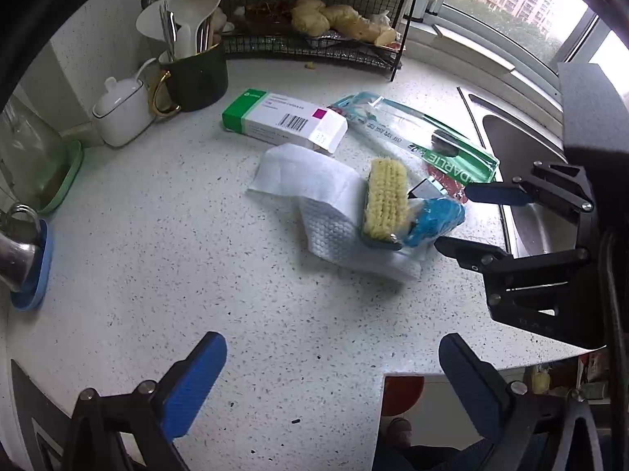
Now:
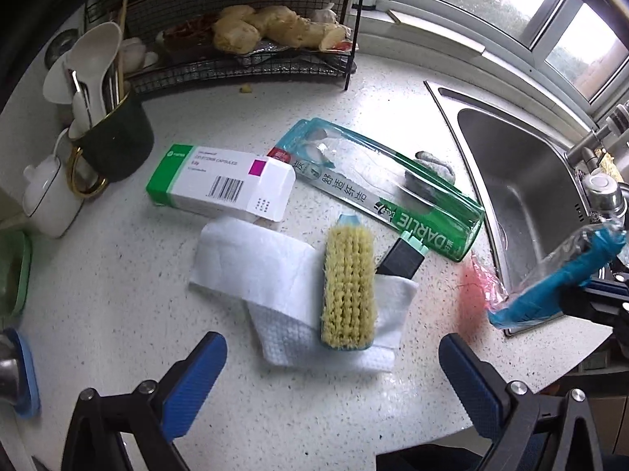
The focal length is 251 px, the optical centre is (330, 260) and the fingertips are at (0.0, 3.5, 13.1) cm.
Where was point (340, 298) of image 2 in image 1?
[381, 199]
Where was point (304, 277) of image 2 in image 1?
[351, 189]
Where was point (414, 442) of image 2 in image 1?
[423, 370]
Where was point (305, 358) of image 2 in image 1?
[343, 252]
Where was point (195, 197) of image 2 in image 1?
[266, 124]
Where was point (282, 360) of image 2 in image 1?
[325, 252]
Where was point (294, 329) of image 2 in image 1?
[340, 224]
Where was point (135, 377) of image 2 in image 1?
[167, 261]
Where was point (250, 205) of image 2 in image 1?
[312, 136]
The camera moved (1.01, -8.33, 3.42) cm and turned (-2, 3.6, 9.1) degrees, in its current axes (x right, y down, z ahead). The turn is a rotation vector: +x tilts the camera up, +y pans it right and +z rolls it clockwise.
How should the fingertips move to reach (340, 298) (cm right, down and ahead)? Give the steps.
Same point in image 1: (381, 199)
Lens distortion: small
Corrected for the turn = (381, 199) rotated by (2, -3.6, -9.1) degrees = (354, 184)
Parallax in y = 184 - 298 = -114 px
Pixels from centre = 184 - 260 = -76 px
Depth = (focal length · move down - pixels from centre · move ahead) / parallax = (251 · (-8.33) - (-76) · 3.42) / (-114) = (-2090.83 - (-259.92)) / (-114) = -1830.91 / (-114) = 16.1 cm
Right of the camera = (x - centre x) · depth / focal length = (340 - 330) · 16.1 / 251 = 0.6 cm
Down from the camera = (y - centre y) · depth / focal length = (298 - 260) · 16.1 / 251 = 2.4 cm
Offset = (right, down, depth) - fingertips = (0.6, 2.4, 16.1) - (0.0, 3.5, 13.1) = (0.6, -1.1, 3.0) cm
Would the fingertips close on that exact spot? no
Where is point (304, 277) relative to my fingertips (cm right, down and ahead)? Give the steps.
Same point in image 1: (351, 189)
Lens distortion: small
Corrected for the turn = (351, 189) rotated by (2, -3.6, -9.1) degrees = (323, 178)
Parallax in y = 178 - 277 = -99 px
Pixels from centre = 178 - 260 = -82 px
Depth = (focal length · move down - pixels from centre · move ahead) / parallax = (251 · (-8.33) - (-82) · 3.42) / (-99) = (-2090.83 - (-280.44)) / (-99) = -1810.39 / (-99) = 18.3 cm
Right of the camera = (x - centre x) · depth / focal length = (304 - 330) · 18.3 / 251 = -1.9 cm
Down from the camera = (y - centre y) · depth / focal length = (277 - 260) · 18.3 / 251 = 1.2 cm
Offset = (right, down, depth) - fingertips = (-1.9, 1.2, 18.3) - (0.0, 3.5, 13.1) = (-1.9, -2.3, 5.2) cm
Would the fingertips close on that exact spot? no
